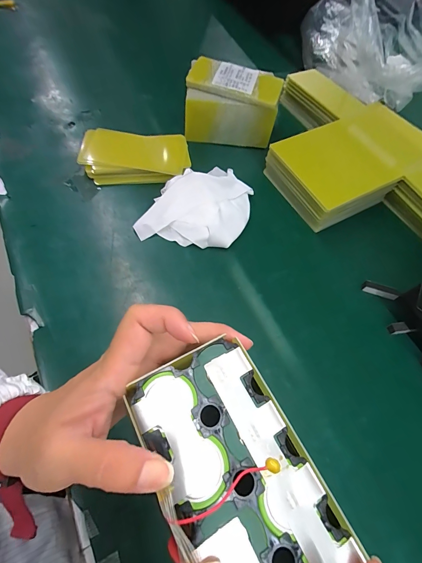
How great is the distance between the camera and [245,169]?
18.12 inches

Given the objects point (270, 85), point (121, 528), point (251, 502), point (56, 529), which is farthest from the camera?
point (270, 85)

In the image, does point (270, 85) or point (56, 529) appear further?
point (270, 85)

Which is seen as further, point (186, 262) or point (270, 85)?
point (270, 85)

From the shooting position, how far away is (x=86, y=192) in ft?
1.319

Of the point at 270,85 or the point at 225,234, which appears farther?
the point at 270,85

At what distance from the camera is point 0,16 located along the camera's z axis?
1.909 ft

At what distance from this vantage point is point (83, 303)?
33.1 cm

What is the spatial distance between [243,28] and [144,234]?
0.762 meters

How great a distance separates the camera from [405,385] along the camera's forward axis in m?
0.323

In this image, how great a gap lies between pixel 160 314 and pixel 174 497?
89 mm

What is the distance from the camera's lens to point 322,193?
420 millimetres

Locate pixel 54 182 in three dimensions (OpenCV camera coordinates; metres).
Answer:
(-0.214, -0.136, 0.402)

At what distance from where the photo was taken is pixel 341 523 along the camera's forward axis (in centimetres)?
14.6

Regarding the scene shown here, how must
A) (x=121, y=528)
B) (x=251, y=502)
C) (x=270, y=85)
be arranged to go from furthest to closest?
(x=270, y=85) → (x=121, y=528) → (x=251, y=502)

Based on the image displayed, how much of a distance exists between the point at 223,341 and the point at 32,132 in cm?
45.5

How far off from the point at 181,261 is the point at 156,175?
144mm

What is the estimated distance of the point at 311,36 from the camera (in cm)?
60.4

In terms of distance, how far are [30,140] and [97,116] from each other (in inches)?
4.46

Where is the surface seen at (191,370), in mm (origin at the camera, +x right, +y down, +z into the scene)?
(-11, 51, 171)

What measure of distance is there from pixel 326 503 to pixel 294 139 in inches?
16.63

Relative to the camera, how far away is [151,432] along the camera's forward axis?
155mm

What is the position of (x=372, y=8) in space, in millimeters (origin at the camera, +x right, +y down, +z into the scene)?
(298, -505, 520)
